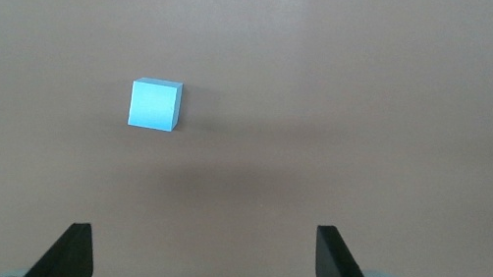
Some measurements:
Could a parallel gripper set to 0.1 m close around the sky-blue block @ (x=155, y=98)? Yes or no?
yes
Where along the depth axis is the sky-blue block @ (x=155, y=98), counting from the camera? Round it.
0.52 m
